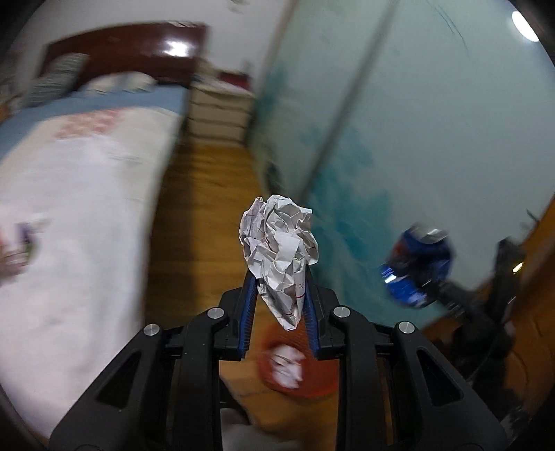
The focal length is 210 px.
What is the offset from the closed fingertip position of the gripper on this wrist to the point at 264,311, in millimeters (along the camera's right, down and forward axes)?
(-53, 325, 702)

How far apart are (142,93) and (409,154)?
60.03 inches

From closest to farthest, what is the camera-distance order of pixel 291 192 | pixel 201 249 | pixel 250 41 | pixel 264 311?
1. pixel 264 311
2. pixel 201 249
3. pixel 291 192
4. pixel 250 41

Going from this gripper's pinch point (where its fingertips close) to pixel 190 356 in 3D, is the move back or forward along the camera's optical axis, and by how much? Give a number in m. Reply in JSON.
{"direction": "back", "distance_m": 0.072}

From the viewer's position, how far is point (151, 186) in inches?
18.00

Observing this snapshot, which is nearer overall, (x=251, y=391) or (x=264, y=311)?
(x=251, y=391)

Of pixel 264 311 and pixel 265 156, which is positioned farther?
pixel 265 156

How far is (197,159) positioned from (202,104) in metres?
0.456

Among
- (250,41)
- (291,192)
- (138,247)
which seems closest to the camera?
(138,247)

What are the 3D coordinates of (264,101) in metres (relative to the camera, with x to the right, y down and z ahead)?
(-0.102, -1.018, 1.579)

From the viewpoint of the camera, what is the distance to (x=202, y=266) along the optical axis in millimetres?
886

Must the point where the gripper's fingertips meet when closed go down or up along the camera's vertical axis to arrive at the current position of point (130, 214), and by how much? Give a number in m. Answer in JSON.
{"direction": "up", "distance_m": 0.053}

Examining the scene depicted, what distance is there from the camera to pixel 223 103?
4.815 ft

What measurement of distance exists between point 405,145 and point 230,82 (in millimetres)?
1592

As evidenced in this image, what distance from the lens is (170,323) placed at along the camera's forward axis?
0.653 m

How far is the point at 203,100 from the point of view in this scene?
1.393 m

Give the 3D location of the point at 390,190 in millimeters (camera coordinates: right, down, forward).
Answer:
(340, -100, 571)

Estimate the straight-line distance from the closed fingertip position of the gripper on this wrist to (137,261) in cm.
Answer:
29.5

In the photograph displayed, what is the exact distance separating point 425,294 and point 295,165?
93.8 centimetres

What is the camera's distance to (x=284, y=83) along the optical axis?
1234mm

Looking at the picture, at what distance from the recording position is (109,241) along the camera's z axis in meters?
0.287

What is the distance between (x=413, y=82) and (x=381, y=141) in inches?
9.21

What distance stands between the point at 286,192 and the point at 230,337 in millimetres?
1074

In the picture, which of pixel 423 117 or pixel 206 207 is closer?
pixel 423 117

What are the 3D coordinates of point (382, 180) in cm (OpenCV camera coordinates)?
(32.7, -13.5, 60.1)

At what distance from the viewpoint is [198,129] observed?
156.3cm

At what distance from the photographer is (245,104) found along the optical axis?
1539 millimetres
